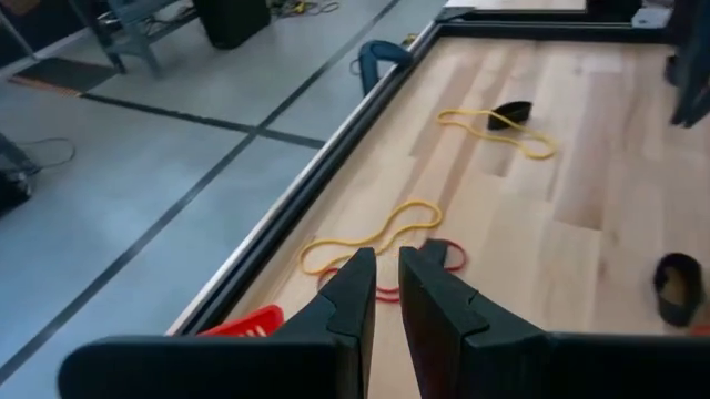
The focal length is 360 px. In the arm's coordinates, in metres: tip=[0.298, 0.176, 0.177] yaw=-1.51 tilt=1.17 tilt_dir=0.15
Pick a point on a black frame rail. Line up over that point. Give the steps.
Black frame rail: at (332, 166)
Going straight down, the gripper lands: below the image
Error right in the image ~ -0.077 m
Error up in the image ~ 0.272 m
Image right, in the arm's axes = (cos(yaw), sin(yaw)) = (cos(-1.51), sin(-1.51)) = (0.061, -0.998)
Image up, in the arm's axes = (-sin(yaw), cos(yaw)) = (0.998, 0.061)
Move = error right * image right + error up * image up = -0.077 * (0.061, -0.998) + 0.272 * (0.998, 0.061) = (0.267, 0.093) m
Goal = tip + move = (0.298, 0.176) + (0.267, 0.093) = (0.565, 0.269) m
Length of the move = sqrt(0.267**2 + 0.093**2) = 0.283 m
Lined up before the move (within 0.02 m)? 0.283 >= 0.02, so no
